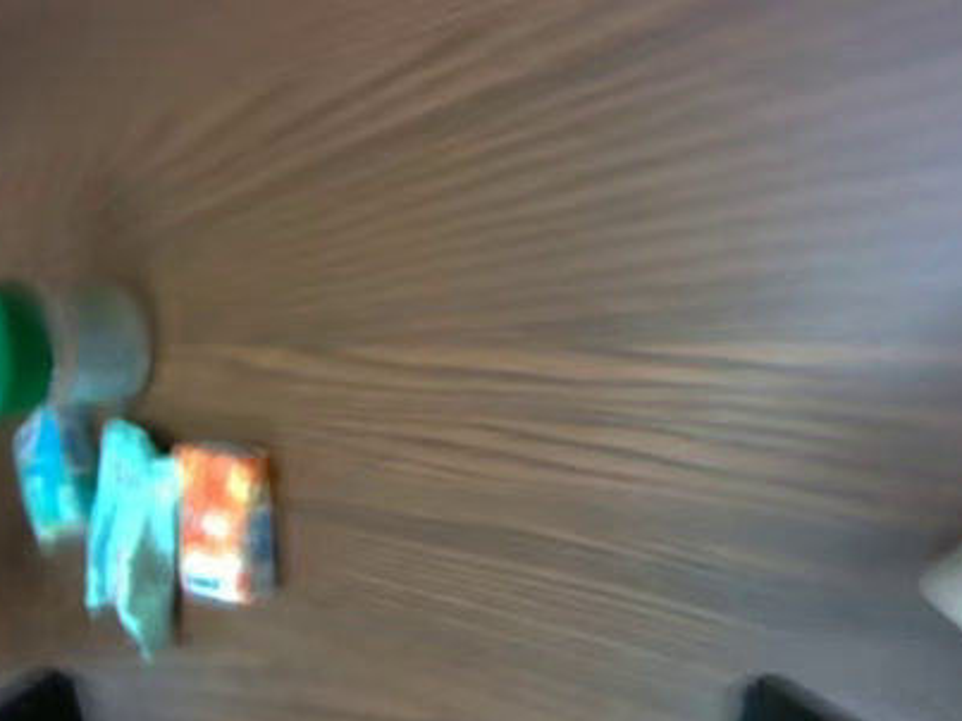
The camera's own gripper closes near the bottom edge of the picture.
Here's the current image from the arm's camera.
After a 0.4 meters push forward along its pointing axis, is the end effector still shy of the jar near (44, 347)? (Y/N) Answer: N.
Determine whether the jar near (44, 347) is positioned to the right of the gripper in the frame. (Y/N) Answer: N.
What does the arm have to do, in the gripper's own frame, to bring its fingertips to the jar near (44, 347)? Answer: 0.181 meters left / 0.048 meters down / 0.281 meters forward.
